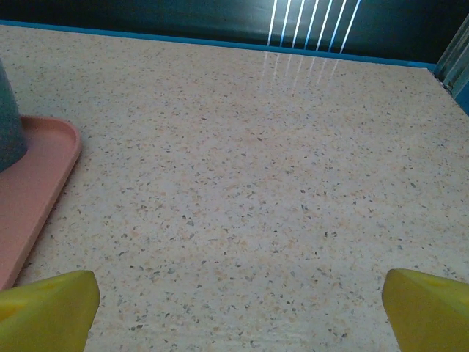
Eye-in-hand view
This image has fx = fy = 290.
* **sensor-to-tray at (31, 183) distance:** 201 millimetres
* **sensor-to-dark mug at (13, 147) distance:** 203 millimetres
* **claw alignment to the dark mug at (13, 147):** 161 millimetres left, 3 millimetres up
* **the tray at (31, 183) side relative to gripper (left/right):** left
